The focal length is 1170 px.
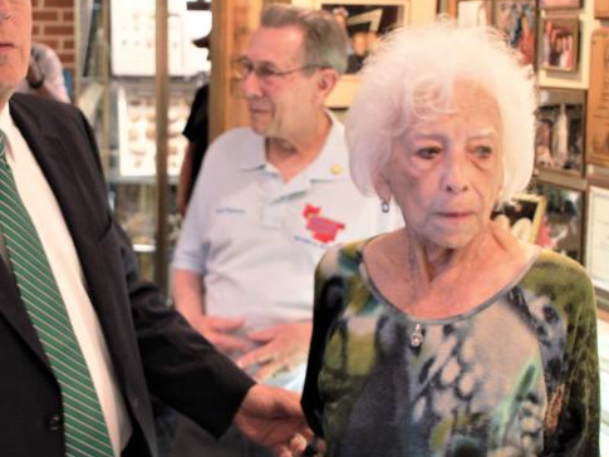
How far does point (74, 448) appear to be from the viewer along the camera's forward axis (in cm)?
178

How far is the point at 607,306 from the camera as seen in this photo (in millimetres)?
3543

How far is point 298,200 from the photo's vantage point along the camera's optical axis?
9.93 feet

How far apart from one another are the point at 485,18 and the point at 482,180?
2.76 meters

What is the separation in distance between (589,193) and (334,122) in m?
0.92

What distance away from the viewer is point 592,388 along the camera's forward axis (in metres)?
1.70

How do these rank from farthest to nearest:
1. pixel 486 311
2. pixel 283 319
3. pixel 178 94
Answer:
pixel 178 94
pixel 283 319
pixel 486 311

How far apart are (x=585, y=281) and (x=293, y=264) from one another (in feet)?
4.48

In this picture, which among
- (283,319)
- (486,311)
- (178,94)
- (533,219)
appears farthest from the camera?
(178,94)

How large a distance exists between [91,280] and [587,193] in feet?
7.08

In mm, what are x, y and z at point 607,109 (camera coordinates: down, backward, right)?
(-351, -3537, 891)

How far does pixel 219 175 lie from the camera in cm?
314

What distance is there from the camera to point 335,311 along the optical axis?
5.88 ft

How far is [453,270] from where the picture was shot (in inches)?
67.9

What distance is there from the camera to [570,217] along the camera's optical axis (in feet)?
12.3

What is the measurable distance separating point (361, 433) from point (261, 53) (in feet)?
5.31

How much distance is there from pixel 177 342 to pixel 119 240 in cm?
21

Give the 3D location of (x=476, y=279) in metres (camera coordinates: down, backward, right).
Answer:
(0.07, -1.70, 0.25)

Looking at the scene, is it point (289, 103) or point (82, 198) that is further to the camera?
point (289, 103)

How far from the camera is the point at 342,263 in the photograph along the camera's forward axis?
182cm

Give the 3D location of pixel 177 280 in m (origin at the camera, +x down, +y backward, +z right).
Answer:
(0.14, -3.18, -0.35)

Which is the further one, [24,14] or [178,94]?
[178,94]

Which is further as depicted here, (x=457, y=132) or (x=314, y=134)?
(x=314, y=134)
